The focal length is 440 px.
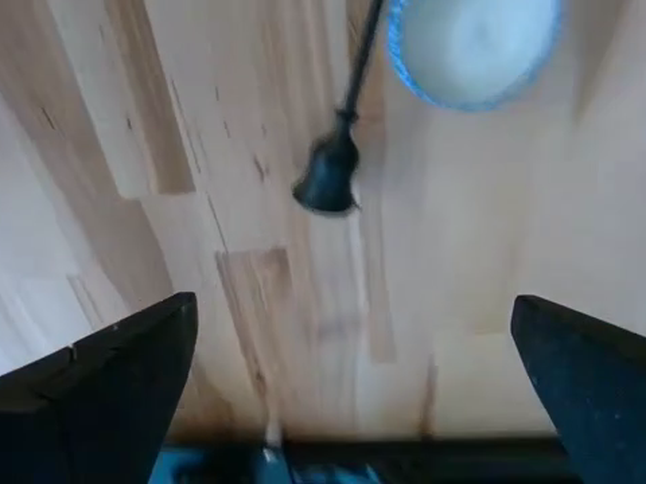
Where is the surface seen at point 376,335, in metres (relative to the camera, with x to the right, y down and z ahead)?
(0.037, 0.065, 0.305)

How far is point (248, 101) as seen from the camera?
0.222 meters

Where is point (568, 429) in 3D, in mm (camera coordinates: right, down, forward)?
(49, 38, 87)

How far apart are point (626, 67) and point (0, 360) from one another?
1.460 feet

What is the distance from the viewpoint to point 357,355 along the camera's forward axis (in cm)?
31.6

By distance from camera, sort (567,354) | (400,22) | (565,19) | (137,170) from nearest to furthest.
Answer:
1. (567,354)
2. (400,22)
3. (565,19)
4. (137,170)

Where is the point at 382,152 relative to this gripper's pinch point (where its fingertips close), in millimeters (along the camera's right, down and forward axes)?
(24, -68, 126)

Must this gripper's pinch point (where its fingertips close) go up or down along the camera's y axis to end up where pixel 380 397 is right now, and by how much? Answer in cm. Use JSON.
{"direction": "down", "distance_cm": 10.1}

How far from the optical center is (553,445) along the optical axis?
1.139 ft

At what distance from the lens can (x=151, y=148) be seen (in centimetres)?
23.7

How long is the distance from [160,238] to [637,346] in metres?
0.246

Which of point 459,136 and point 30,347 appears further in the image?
point 30,347

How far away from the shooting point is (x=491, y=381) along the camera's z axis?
0.325 metres

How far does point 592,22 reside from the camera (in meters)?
0.199

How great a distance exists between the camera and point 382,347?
0.310 meters

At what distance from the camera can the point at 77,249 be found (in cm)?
27.2

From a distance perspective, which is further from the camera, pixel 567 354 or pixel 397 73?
pixel 397 73

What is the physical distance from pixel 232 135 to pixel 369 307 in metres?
0.141

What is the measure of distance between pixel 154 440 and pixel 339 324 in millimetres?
220

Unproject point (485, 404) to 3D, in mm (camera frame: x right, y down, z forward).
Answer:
(126, 126, 338)

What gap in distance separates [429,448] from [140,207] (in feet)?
0.943

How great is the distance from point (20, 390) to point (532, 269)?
0.274 meters

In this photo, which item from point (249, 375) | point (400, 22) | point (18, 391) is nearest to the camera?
point (18, 391)

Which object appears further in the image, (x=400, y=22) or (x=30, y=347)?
(x=30, y=347)

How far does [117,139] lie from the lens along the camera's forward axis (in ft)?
0.768

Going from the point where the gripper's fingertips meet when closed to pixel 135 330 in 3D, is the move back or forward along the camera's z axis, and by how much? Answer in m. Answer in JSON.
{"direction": "back", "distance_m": 0.027}

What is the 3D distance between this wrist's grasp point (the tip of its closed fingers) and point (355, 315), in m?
0.189
